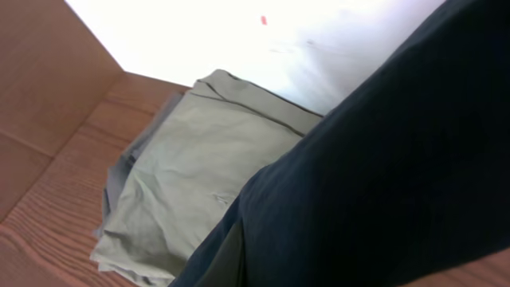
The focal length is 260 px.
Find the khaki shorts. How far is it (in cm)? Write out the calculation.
Location: (199, 172)
Opposite edges: (101, 270), (267, 90)
Apparent size = √((267 - 101)² + (270 - 90)²) = 245 px
Real size ≈ 30.7 cm
Distance from the camera = focal length · real size / apparent size = 260 · 30.7 / 245 = 32.6 cm
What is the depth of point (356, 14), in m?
0.229
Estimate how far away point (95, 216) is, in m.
0.390
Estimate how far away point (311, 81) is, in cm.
32.8
